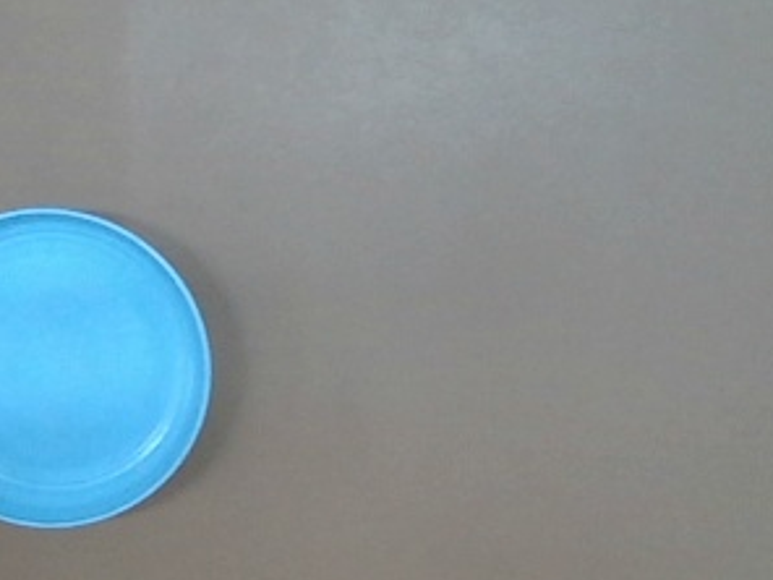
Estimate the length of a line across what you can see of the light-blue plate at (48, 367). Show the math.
Real size ≈ 19.6 cm
Opposite edges: (47, 210), (47, 526)
Size in the image = 526 − 210 = 316 px
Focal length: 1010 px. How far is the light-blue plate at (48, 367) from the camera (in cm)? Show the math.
Depth = focal length × real size ÷ size in the image = 1010 × 19.6 ÷ 316 = 62.6 cm
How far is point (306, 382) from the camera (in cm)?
63.9
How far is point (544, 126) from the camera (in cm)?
62.0
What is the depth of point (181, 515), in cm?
65.0
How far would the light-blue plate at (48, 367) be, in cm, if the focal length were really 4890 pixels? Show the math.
Depth = focal length × real size ÷ size in the image = 4890 × 19.6 ÷ 316 = 303.3 cm
